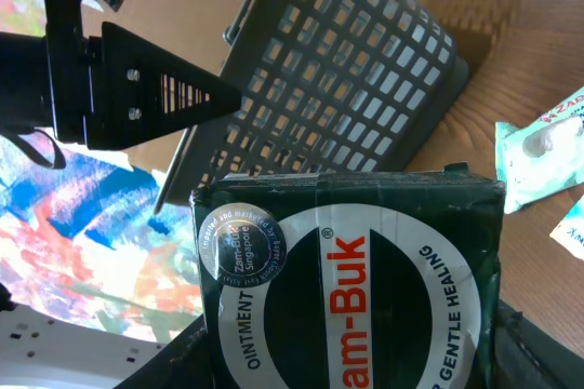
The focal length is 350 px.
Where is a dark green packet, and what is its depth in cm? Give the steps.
Location: (348, 263)
Edge pixels: (200, 277), (499, 277)
Size in pixels = 499 - 200 = 299 px
Real size: about 6.1 cm
Depth = focal length * real size / size in pixels = 350 * 6.1 / 299 = 7.1 cm
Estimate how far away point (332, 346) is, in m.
0.074
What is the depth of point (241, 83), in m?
0.376
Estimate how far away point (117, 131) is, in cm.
19.5
